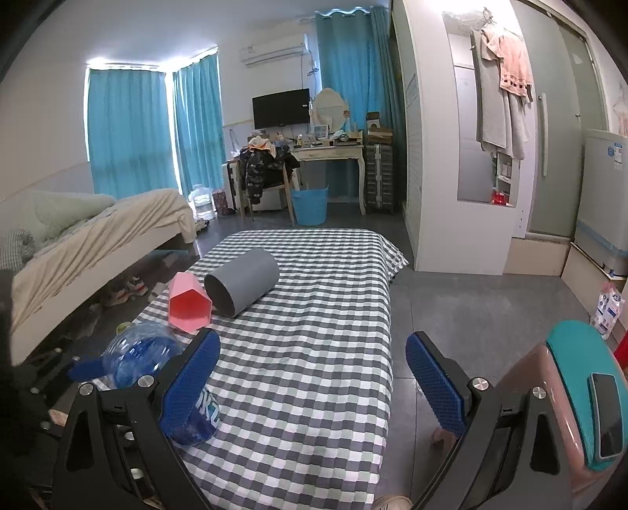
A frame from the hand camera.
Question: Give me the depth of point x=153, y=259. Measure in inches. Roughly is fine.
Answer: 70 inches, roughly.

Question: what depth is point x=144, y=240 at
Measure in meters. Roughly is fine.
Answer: Looks like 1.28 meters.

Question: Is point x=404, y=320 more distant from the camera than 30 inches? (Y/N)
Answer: Y

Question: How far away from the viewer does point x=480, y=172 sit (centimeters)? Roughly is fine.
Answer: Somewhere near 97 centimeters.

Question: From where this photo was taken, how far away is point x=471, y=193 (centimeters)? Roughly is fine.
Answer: Close to 103 centimeters.

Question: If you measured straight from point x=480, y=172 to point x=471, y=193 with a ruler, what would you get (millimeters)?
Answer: Just about 124 millimeters.

